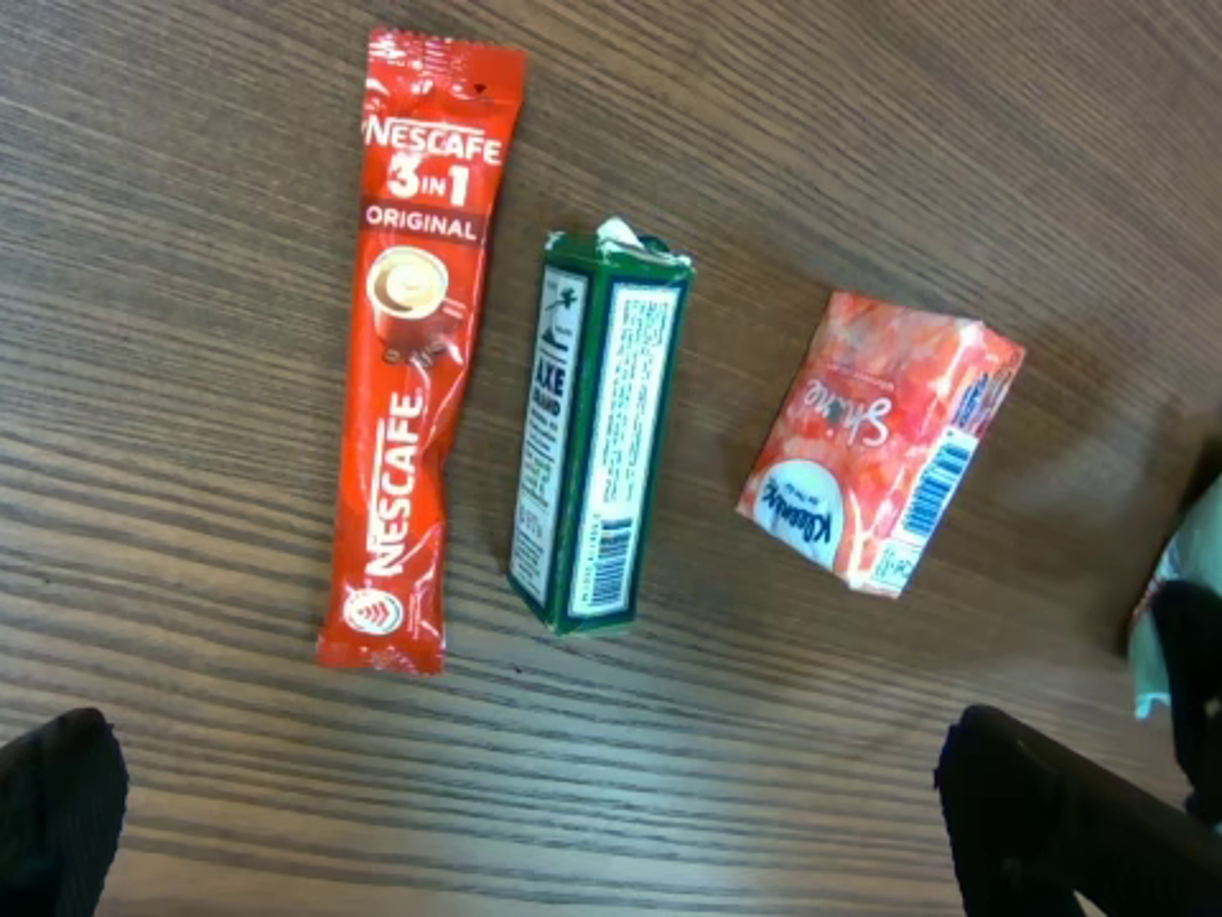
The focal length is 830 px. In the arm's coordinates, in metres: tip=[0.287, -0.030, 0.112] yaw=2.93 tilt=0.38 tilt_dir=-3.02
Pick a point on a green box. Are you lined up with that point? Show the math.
Green box: pixel (617, 281)
Where the gripper would land: (362, 448)
Offset right in the image ≈ 0.054 m
Offset up in the image ≈ 0.041 m
Image right, in the arm's axes = (cos(yaw), sin(yaw)) = (cos(2.93), sin(2.93)) = (-0.978, 0.210)
Image up, in the arm's axes = (-sin(yaw), cos(yaw)) = (-0.210, -0.978)
Move = offset right × image right + offset up × image up = 0.054 × (-0.978, 0.210) + 0.041 × (-0.210, -0.978) = (-0.061, -0.029) m
Goal = tip + move = (0.287, -0.030) + (-0.061, -0.029) = (0.226, -0.059) m
Length of the move = √((-0.061)² + (-0.029)²) = 0.068 m
Lined up (within 0.02 m)? 0.068 ≥ 0.02, so no
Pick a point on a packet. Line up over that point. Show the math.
Packet: pixel (905, 378)
Where the gripper would land: (362, 448)
Offset right in the image ≈ 0.136 m
Offset up in the image ≈ 0.015 m
Image right, in the arm's axes = (cos(yaw), sin(yaw)) = (cos(2.93), sin(2.93)) = (-0.978, 0.210)
Image up, in the arm's axes = (-sin(yaw), cos(yaw)) = (-0.210, -0.978)
Move = offset right × image right + offset up × image up = 0.136 × (-0.978, 0.210) + 0.015 × (-0.210, -0.978) = (-0.136, 0.014) m
Goal = tip + move = (0.287, -0.030) + (-0.136, 0.014) = (0.151, -0.016) m
Length of the move = √((-0.136)² + 0.014²) = 0.137 m
Lined up to begin with (within 0.02 m)? 0.137 ≥ 0.02, so no
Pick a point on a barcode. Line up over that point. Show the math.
Barcode: pixel (938, 480)
Where the gripper would land: (362, 448)
Offset right in the image ≈ 0.140 m
Offset up in the image ≈ -0.011 m
Image right, in the arm's axes = (cos(yaw), sin(yaw)) = (cos(2.93), sin(2.93)) = (-0.978, 0.210)
Image up, in the arm's axes = (-sin(yaw), cos(yaw)) = (-0.210, -0.978)
Move = offset right × image right + offset up × image up = 0.140 × (-0.978, 0.210) + (-0.011) × (-0.210, -0.978) = (-0.135, 0.040) m
Goal = tip + move = (0.287, -0.030) + (-0.135, 0.040) = (0.152, 0.010) m
Length of the move = √((-0.135)² + 0.040²) = 0.141 m
Lined up to begin with (within 0.02 m)? 0.141 ≥ 0.02, so no
